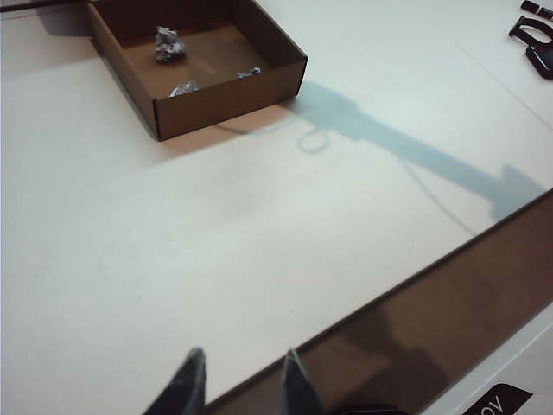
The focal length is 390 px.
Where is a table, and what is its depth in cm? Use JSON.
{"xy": [217, 225], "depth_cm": 42.0}
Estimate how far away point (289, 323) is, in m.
0.378
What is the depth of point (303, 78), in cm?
57.3
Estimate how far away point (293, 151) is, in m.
0.495
